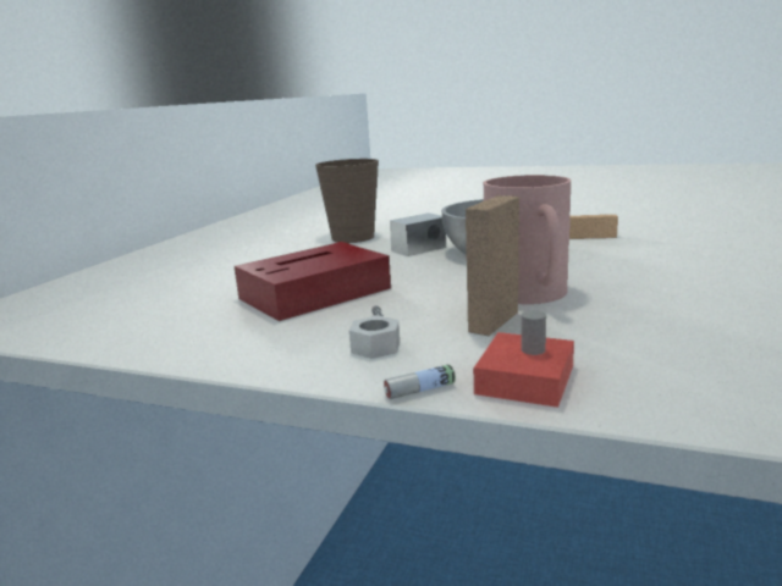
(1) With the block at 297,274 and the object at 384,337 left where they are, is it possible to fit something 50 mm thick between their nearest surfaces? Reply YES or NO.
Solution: YES
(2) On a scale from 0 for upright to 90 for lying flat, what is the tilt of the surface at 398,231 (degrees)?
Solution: 0
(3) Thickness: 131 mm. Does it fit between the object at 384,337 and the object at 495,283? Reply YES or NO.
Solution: NO
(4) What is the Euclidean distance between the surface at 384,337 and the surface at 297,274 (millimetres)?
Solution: 150
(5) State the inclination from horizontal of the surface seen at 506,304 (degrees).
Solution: 90
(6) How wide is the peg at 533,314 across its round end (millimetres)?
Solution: 17
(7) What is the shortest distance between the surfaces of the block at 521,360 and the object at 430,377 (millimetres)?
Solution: 15
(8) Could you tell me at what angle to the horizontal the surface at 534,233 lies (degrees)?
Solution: 90
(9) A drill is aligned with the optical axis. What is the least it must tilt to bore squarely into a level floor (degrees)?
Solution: 71
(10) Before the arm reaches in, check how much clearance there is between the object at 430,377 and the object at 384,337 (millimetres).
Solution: 60
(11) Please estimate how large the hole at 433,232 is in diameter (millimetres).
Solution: 21
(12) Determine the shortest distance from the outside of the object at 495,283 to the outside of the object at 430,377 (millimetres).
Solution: 85
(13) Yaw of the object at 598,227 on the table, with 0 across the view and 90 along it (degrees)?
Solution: 7
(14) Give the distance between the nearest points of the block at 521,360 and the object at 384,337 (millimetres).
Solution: 79
